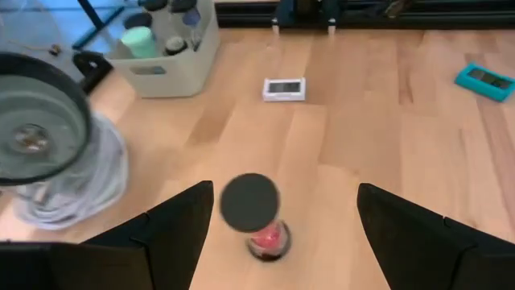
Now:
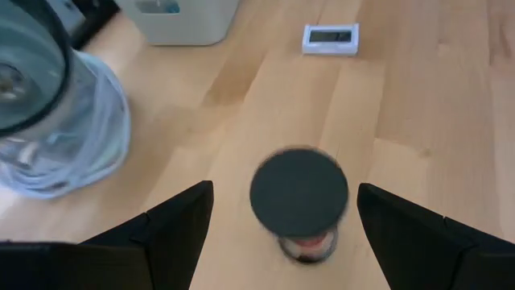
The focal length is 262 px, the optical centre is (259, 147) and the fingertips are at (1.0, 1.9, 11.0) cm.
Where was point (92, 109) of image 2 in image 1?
[97, 154]
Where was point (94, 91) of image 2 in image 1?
[99, 140]
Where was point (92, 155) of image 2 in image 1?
[97, 190]
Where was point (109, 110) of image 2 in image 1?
[110, 154]
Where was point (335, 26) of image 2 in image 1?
[288, 80]
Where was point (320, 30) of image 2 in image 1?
[276, 82]
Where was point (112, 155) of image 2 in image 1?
[113, 190]
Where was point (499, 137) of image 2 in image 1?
[404, 158]
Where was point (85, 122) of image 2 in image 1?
[92, 165]
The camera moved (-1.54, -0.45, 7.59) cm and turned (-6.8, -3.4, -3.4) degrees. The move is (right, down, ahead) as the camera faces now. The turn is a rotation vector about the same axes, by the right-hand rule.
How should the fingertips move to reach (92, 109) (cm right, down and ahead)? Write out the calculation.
Same point in image 1: (97, 154)
Lens distortion: small
Without the rotation = (97, 154) rotated by (6.8, 3.4, 3.4) degrees = (118, 114)
Shift in x = 118 − 92 = 26 px
Pixels from centre = 118 − 259 = -141 px
Depth = (focal length × move right − pixels from centre × move ahead) ÷ shift = (262 × (-1.54) − (-141) × 7.59) ÷ 26 = (-403.48 − (-1070.19)) ÷ 26 = 666.71 ÷ 26 = 25.6 cm
Right of the camera ≈ -16.6 cm
Down from the camera ≈ -3.7 cm
Offset = (right, down, depth) − fingertips = (-16.6, -3.7, 25.6) − (1.0, 1.9, 11.0) = (-17.6, -5.6, 14.6) cm
Would closing now pinch that exact spot? no
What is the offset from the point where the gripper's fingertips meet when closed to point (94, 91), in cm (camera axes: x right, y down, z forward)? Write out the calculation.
Same point in image 1: (99, 140)
Lens distortion: small
Without the rotation = (99, 140) rotated by (6.8, 3.4, 3.4) degrees = (119, 101)
Shift in x = 119 − 94 = 25 px
Pixels from centre = 119 − 259 = -140 px
Depth = (focal length × move right − pixels from centre × move ahead) ÷ shift = (262 × (-1.54) − (-140) × 7.59) ÷ 25 = (-403.48 − (-1062.6)) ÷ 25 = 659.12 ÷ 25 = 26.4 cm
Right of the camera ≈ -16.9 cm
Down from the camera ≈ -5.7 cm
Offset = (right, down, depth) − fingertips = (-16.9, -5.7, 26.4) − (1.0, 1.9, 11.0) = (-17.9, -7.6, 15.4) cm
Would closing now pinch that exact spot? no
